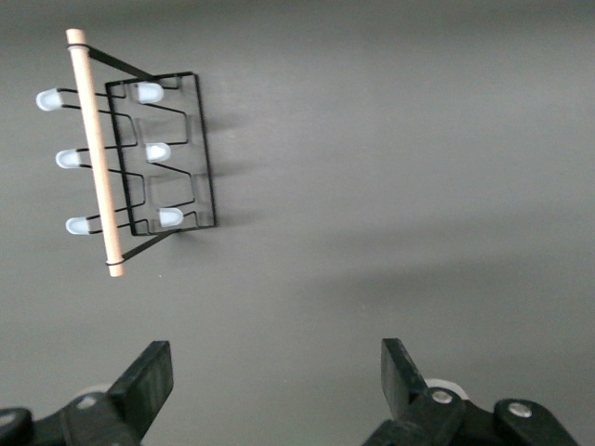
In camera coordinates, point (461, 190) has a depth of 53.6 cm.
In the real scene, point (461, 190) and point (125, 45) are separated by 53.3 cm, point to point.
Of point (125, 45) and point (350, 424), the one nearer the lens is point (125, 45).
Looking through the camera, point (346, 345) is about 58.7 cm away.
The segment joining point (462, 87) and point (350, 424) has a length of 56.6 cm.
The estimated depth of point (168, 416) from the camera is 62.2 cm.
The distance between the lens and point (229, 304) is 57.9 cm.
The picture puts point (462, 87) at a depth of 51.0 cm.
